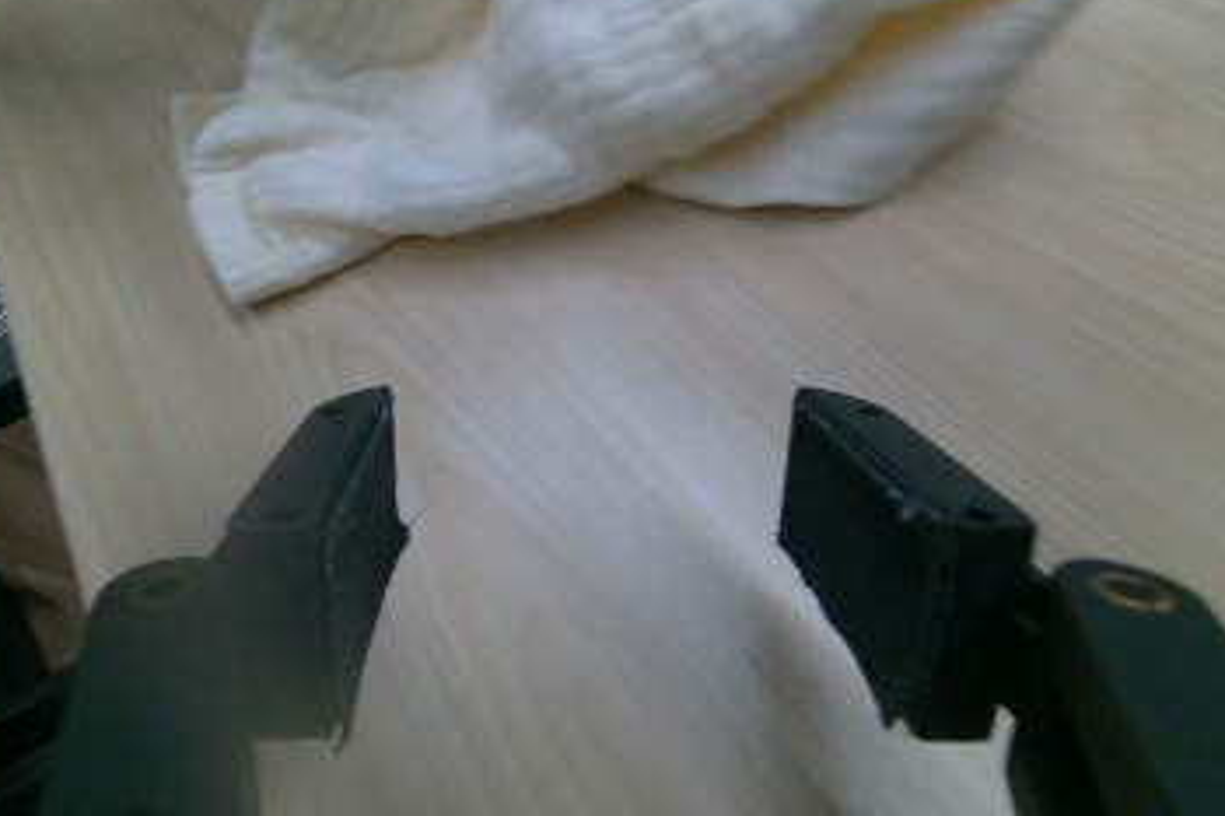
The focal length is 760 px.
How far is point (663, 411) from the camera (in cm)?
15.1
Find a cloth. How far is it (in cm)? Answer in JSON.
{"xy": [572, 82], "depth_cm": 16.3}
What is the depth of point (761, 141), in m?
0.173
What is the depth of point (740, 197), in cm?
17.5
